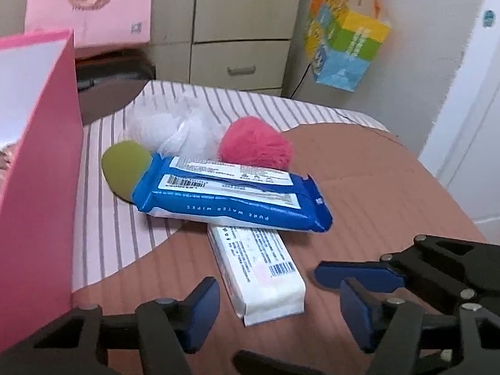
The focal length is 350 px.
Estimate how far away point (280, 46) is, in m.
1.10
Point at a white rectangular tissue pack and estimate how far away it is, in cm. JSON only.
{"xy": [256, 275], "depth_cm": 20.6}
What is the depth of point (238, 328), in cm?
20.0
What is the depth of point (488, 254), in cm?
17.1
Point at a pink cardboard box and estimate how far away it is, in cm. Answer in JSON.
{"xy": [34, 176], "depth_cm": 14.0}
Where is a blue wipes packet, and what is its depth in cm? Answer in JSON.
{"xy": [231, 194], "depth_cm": 22.0}
